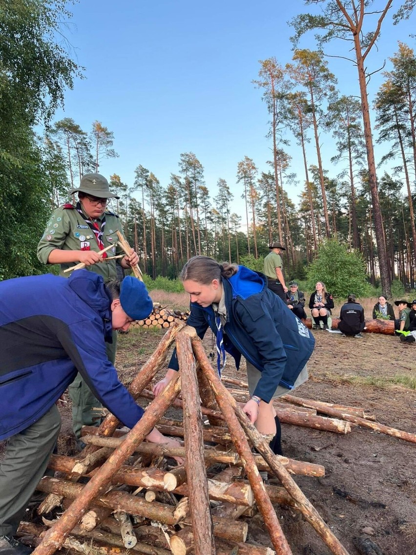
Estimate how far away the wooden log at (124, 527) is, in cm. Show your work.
Edges: (119, 510), (132, 548)
Actual size ≈ 23.0 cm
Size in the image = √((132 − 119)² + (548 − 510)²) = 40 px
Focal length ≈ 350 px
Depth = focal length × actual size ÷ size in the image = 350 × 23.0 ÷ 40 = 201.2 cm
